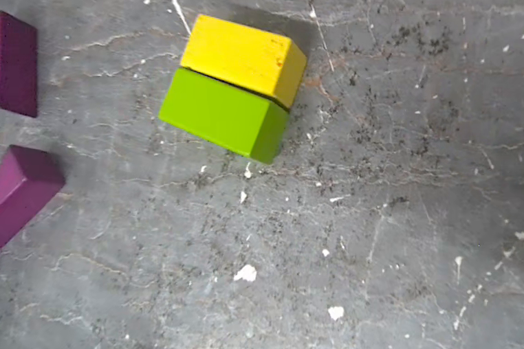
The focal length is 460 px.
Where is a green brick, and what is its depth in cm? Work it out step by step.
Position in the image: (209, 108)
Endpoints: (167, 92), (280, 137)
Size in the image = √((280 − 167)² + (137 − 92)²) = 122 px
Real size ≈ 6.5 cm
Depth = focal length × real size / size in the image = 460 × 6.5 / 122 = 24.5 cm
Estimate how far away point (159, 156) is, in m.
0.277
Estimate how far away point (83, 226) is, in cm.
28.1
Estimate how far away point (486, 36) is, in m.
0.241
